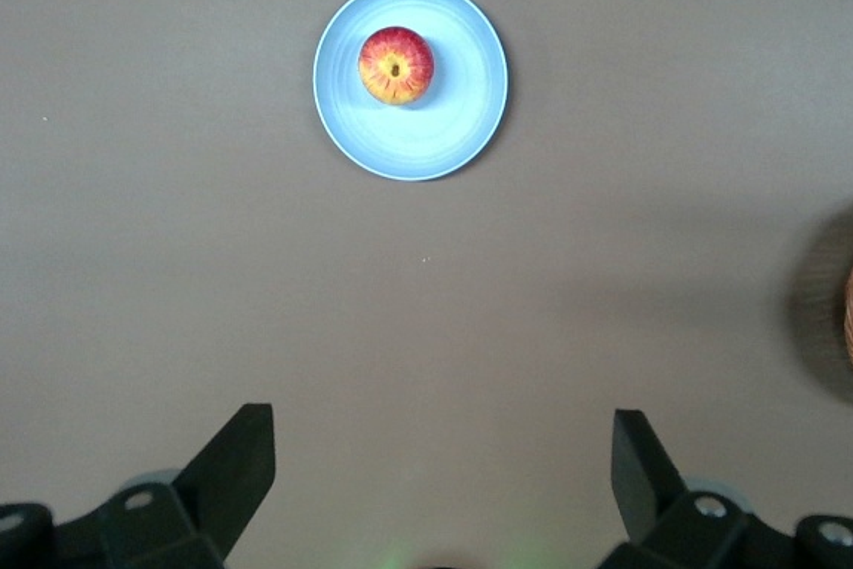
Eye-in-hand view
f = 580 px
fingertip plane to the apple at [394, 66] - 40 cm
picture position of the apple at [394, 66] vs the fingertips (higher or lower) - Higher
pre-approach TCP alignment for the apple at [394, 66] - Left: 7 cm / up: 18 cm
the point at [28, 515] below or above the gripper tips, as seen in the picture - Below
